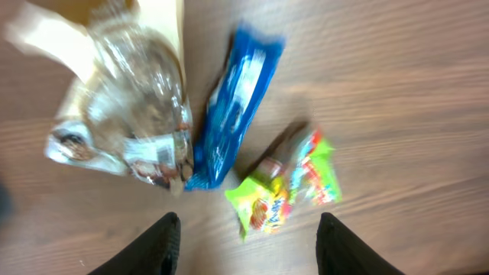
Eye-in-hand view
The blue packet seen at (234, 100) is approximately 5 centimetres in width.
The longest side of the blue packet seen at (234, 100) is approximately 18 centimetres.
